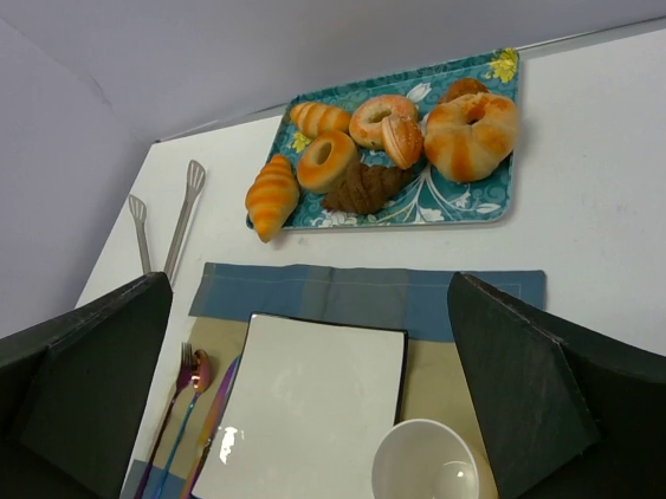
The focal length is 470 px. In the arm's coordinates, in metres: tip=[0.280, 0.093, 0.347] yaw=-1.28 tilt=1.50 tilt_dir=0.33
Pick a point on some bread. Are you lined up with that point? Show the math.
Bread: pixel (471, 134)
Going straight down, the gripper lands at: (517, 451)
Offset right in the picture ≈ 0.038 m (measured in the arm's xy plane; from this camera angle, the point appears left of the landing spot)
Offset up in the picture ≈ 0.310 m
Picture right, in the arm's axes = (cos(yaw), sin(yaw)) = (cos(-1.28), sin(-1.28)) = (0.287, -0.958)
Picture up, in the arm's axes = (-sin(yaw), cos(yaw)) = (0.958, 0.287)
Move = offset right · picture right + offset up · picture up = 0.038 · (0.287, -0.958) + 0.310 · (0.958, 0.287) = (0.308, 0.053) m
Goal = tip + move = (0.280, 0.093) + (0.308, 0.053) = (0.588, 0.146) m
Length of the move = √(0.308² + 0.053²) = 0.313 m
Lined up (within 0.02 m)? 0.313 ≥ 0.02, so no
